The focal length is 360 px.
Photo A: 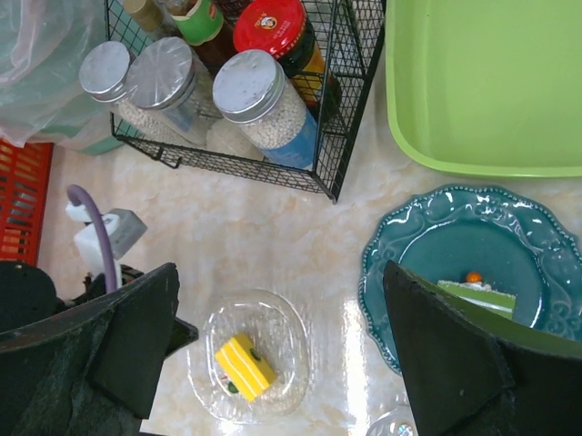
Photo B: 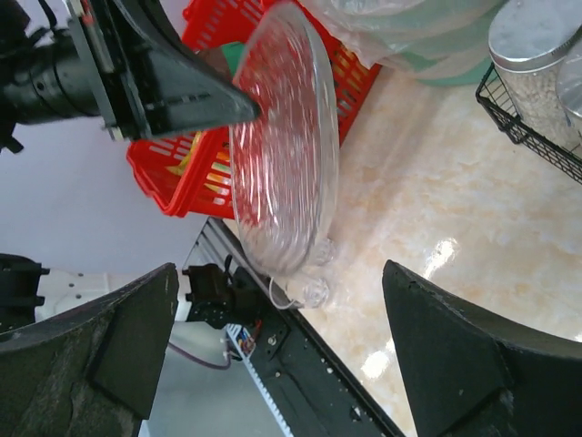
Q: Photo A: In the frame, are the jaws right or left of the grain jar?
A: right
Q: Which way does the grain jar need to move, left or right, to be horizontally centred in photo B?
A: left
